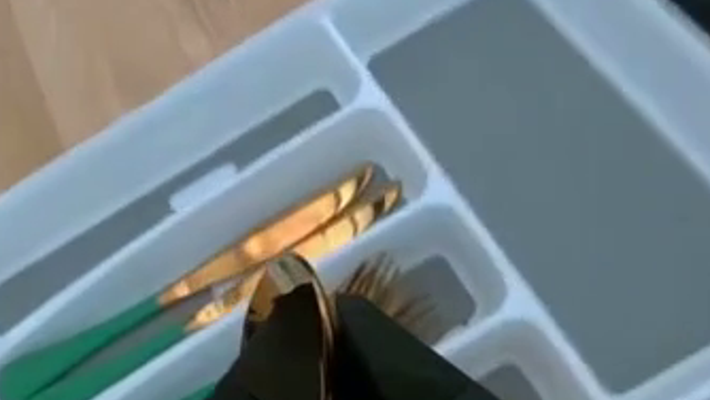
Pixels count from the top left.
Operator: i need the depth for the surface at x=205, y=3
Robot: 0.432 m
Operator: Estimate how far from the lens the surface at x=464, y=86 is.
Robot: 0.377 m
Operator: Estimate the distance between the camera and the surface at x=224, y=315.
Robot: 0.314 m
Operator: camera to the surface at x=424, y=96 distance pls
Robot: 0.378 m
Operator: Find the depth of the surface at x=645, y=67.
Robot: 0.353 m
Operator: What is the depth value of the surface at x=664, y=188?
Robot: 0.343 m
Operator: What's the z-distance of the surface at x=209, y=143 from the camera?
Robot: 0.381 m
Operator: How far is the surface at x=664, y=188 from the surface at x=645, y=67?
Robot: 0.059 m
